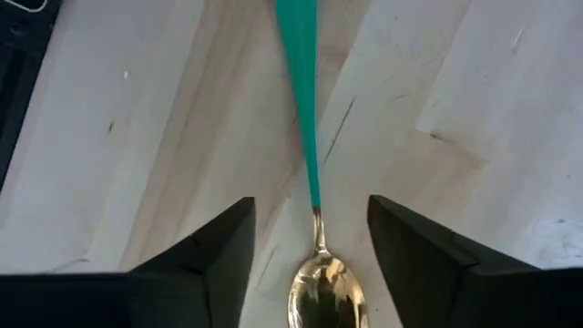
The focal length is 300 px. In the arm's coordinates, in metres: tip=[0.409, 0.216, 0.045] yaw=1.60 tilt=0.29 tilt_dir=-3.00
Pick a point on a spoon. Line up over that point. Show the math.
Spoon: at (305, 108)
Where the gripper would land: (313, 192)
Error right in the image ≈ -0.005 m
Error up in the image ≈ 0.043 m
Image right, in the arm's axes = (cos(yaw), sin(yaw)) = (cos(1.60), sin(1.60)) = (-0.029, 1.000)
Image up, in the arm's axes = (-sin(yaw), cos(yaw)) = (-1.000, -0.029)
Move = error right * image right + error up * image up = -0.005 * (-0.029, 1.000) + 0.043 * (-1.000, -0.029) = (-0.043, -0.006) m
Goal = tip + move = (0.409, 0.216) + (-0.043, -0.006) = (0.366, 0.210) m
Length of the move = sqrt((-0.043)^2 + (-0.006)^2) = 0.043 m
Already lined up (within 0.02 m)? 0.043 >= 0.02, so no
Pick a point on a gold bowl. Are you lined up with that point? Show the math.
Gold bowl: at (325, 293)
Where the gripper would land: (313, 192)
Error right in the image ≈ 0.007 m
Error up in the image ≈ -0.050 m
Image right, in the arm's axes = (cos(yaw), sin(yaw)) = (cos(1.60), sin(1.60)) = (-0.029, 1.000)
Image up, in the arm's axes = (-sin(yaw), cos(yaw)) = (-1.000, -0.029)
Move = error right * image right + error up * image up = 0.007 * (-0.029, 1.000) + (-0.050) * (-1.000, -0.029) = (0.050, 0.008) m
Goal = tip + move = (0.409, 0.216) + (0.050, 0.008) = (0.459, 0.224) m
Length of the move = sqrt(0.050^2 + 0.008^2) = 0.051 m
Lined up (within 0.02 m)? 0.051 >= 0.02, so no
